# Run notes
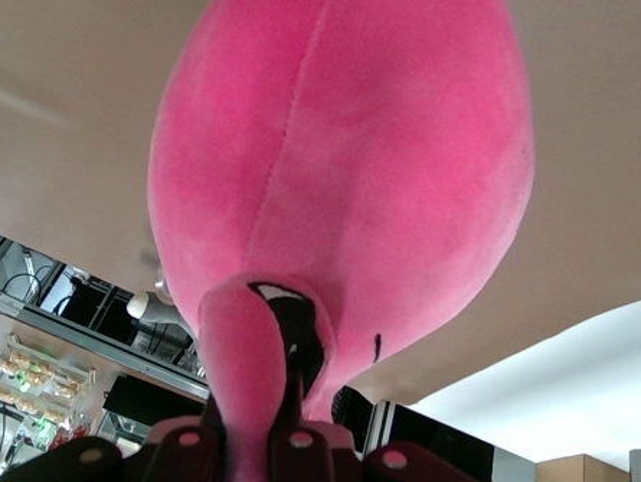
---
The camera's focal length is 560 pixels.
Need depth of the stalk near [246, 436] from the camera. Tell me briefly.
Approximately 13.0 cm.

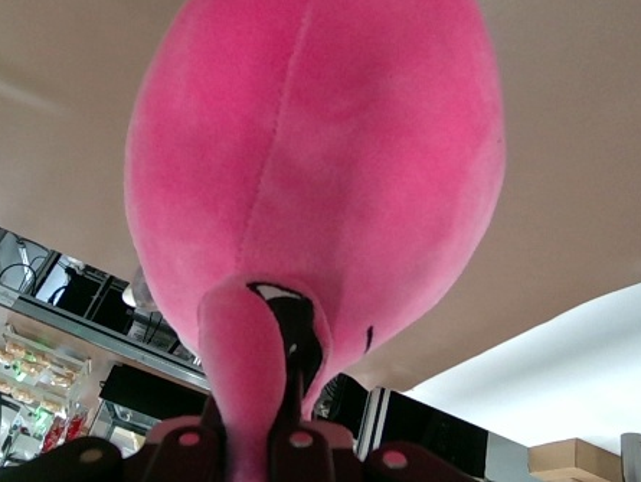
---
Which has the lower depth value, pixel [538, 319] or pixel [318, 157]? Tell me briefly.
Pixel [318, 157], it seems.

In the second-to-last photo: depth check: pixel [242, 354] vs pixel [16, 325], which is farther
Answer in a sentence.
It's pixel [16, 325].

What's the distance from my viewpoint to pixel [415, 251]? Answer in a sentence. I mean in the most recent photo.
That's 19.1 cm.

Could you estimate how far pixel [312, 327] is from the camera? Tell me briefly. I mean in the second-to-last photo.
Maybe 15.5 cm.

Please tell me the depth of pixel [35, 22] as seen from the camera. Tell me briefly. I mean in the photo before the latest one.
Looks like 63.8 cm.

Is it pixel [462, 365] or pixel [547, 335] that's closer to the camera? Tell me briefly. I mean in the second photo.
Closer: pixel [547, 335]

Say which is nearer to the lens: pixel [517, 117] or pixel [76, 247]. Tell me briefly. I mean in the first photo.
pixel [517, 117]

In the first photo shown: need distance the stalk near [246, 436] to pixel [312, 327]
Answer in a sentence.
I get 3.5 cm.

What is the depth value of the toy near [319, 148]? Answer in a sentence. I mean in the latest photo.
It's 17.1 cm away.

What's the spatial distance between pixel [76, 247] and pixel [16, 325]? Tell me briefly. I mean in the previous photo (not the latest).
71.6 cm

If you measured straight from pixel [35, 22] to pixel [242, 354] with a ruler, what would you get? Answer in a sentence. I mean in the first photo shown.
The distance is about 66.4 cm.

